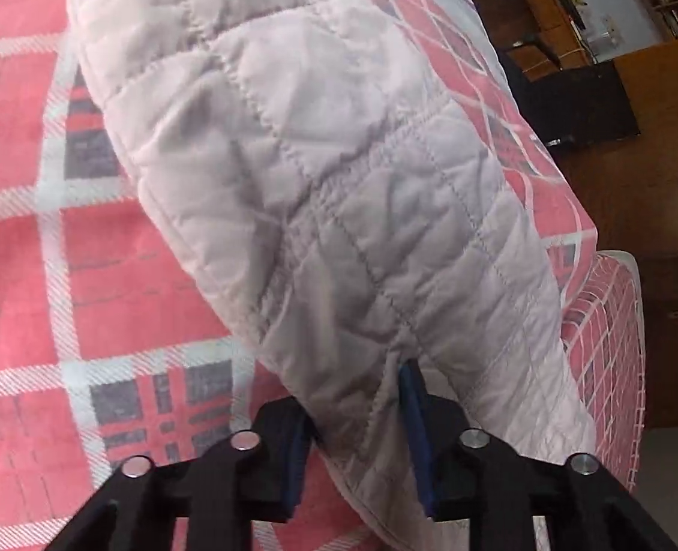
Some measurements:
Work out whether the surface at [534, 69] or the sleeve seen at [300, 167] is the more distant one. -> the surface at [534, 69]
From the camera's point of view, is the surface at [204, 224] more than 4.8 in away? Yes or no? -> no
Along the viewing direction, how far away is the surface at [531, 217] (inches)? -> 7.0 in
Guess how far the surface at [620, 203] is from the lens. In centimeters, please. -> 151.4 cm
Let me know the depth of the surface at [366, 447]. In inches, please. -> 4.3 in
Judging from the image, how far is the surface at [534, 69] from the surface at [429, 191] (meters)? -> 2.248 m
